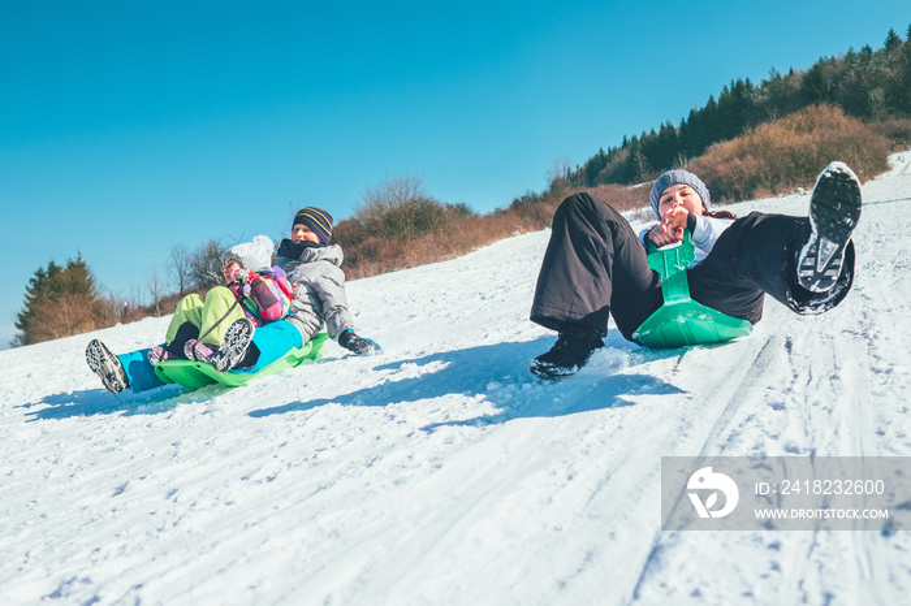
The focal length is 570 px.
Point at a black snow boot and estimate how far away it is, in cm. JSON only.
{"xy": [829, 228], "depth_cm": 117.9}
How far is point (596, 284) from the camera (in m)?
1.570
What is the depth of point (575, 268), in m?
1.552
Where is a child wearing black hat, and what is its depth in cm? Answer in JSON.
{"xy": [319, 281], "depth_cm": 257.0}
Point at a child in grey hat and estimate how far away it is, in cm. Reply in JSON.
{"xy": [716, 272], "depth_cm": 154.3}
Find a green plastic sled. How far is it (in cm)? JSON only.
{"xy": [233, 377], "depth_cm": 212.3}
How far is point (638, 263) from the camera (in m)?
1.656
